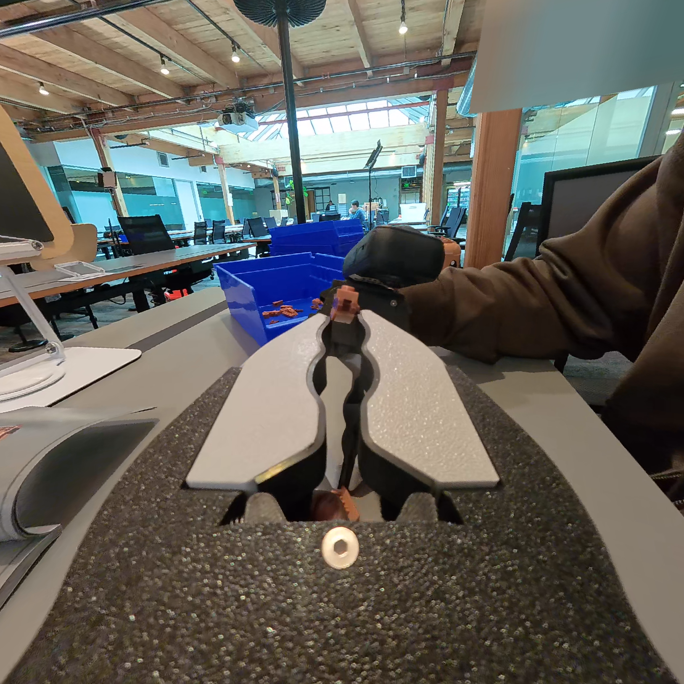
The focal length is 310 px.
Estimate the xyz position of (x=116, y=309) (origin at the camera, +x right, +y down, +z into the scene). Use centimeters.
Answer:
(-293.5, -43.7, 400.1)

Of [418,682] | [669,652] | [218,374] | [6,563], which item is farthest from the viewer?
[218,374]

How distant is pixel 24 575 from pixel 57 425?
9.2cm

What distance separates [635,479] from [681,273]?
175 mm

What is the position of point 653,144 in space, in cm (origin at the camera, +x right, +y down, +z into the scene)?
(237.3, -151.6, 231.7)

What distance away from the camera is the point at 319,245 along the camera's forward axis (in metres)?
1.054

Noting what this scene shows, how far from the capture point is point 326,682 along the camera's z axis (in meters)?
0.038

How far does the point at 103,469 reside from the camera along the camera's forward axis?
25.0 cm

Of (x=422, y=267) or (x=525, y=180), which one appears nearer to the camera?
(x=422, y=267)

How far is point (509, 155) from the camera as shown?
153.1cm

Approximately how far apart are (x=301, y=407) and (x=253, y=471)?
20 mm

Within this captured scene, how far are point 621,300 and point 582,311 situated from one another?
0.037 meters

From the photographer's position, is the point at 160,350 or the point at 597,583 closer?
the point at 597,583

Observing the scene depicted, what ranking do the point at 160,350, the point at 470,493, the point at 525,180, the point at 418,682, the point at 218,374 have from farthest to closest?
the point at 525,180, the point at 160,350, the point at 218,374, the point at 470,493, the point at 418,682

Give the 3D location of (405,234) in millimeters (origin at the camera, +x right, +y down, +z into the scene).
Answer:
(33, -58, 162)

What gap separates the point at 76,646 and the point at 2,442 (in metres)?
0.248

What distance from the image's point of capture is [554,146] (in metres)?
3.609

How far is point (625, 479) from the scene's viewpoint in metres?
0.216

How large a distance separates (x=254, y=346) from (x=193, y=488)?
16.76 inches

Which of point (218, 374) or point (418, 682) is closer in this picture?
point (418, 682)

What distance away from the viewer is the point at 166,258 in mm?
2371

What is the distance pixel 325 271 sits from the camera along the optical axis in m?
0.635

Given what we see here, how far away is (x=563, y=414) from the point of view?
0.935 ft
